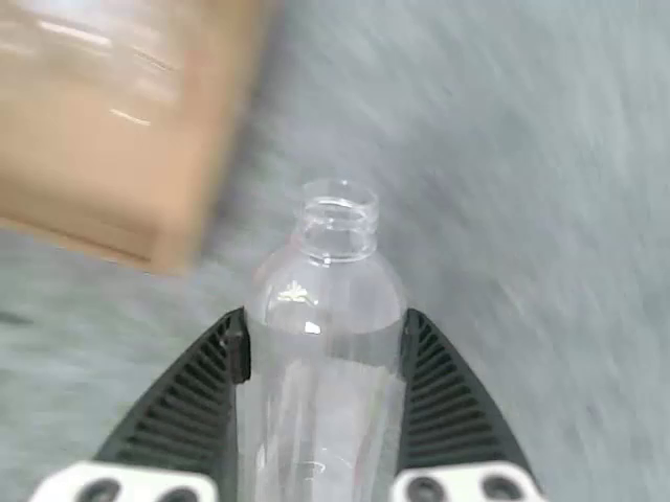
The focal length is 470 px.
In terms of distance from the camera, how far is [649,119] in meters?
0.318

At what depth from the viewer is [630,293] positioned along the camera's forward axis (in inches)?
12.17

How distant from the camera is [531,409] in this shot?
0.950 feet

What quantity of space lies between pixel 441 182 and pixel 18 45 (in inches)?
9.17

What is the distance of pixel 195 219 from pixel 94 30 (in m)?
0.107

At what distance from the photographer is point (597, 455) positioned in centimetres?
30.0

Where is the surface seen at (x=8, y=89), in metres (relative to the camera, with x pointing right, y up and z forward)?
(-0.166, 0.081, 0.233)

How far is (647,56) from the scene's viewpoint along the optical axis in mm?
320

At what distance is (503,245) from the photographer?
0.941ft

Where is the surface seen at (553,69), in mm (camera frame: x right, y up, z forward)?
(133, 116, 301)

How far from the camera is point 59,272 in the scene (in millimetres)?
235

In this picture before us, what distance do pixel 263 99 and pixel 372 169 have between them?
2.82 inches

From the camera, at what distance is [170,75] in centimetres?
24.8

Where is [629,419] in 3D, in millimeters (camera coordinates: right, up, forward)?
(185, -109, 307)

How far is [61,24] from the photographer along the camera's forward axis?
0.777ft

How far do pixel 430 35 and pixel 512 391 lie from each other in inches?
8.68

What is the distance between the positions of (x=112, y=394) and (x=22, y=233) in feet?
0.299

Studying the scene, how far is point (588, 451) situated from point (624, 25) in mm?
280
